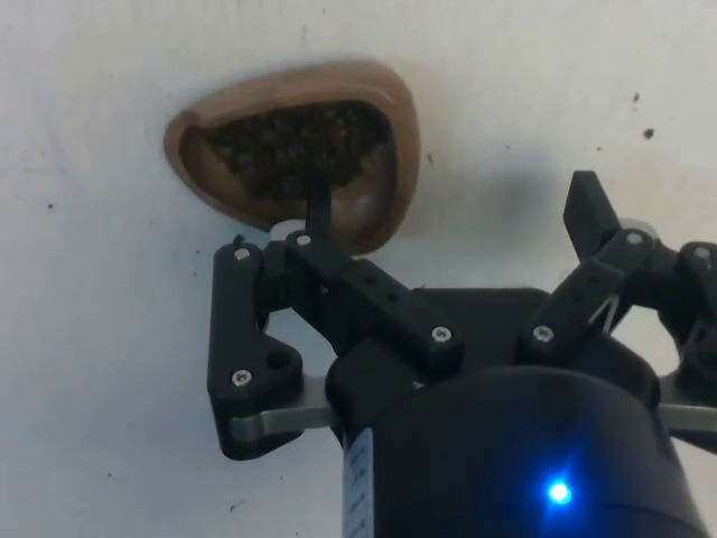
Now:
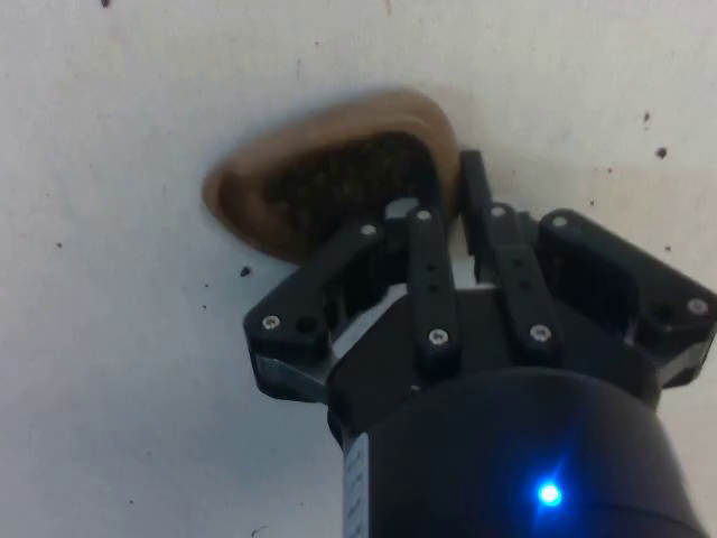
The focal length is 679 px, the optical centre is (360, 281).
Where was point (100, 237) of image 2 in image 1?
[95, 202]
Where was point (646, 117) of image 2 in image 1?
[636, 98]
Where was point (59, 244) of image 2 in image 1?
[53, 209]
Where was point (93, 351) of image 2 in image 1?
[82, 320]
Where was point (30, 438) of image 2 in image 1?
[12, 409]
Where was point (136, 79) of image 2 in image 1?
[140, 42]
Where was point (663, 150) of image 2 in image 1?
[650, 131]
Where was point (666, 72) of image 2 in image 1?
[656, 54]
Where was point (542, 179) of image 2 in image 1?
[534, 157]
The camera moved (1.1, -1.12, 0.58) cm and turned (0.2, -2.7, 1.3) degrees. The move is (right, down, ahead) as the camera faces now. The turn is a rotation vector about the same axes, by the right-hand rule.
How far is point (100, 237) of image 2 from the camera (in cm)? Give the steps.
Same point in image 1: (95, 202)
Lens distortion: small
Corrected for the turn = (95, 202) rotated by (-0.2, 2.7, -1.3) degrees = (130, 211)
Disparity in x = 130 - 100 = 30 px
Pixels from centre = 130 - 360 = -230 px
Depth = (focal length * move right - pixels from centre * move ahead) / disparity = (679 * 1.1 - (-230) * 0.58) / 30 = (746.9 - (-133.4)) / 30 = 880.3 / 30 = 29.3 cm
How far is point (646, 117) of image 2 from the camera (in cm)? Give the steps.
Same point in image 1: (636, 98)
Lens distortion: small
Corrected for the turn = (636, 98) rotated by (-0.2, 2.7, -1.3) degrees = (669, 90)
Disparity in y = 90 - 117 = -27 px
Pixels from centre = 90 - 281 = -191 px
Depth = (focal length * move down - pixels from centre * move ahead) / disparity = (679 * (-1.12) - (-191) * 0.58) / (-27) = (-760.48 - (-110.78)) / (-27) = -649.7 / (-27) = 24.1 cm
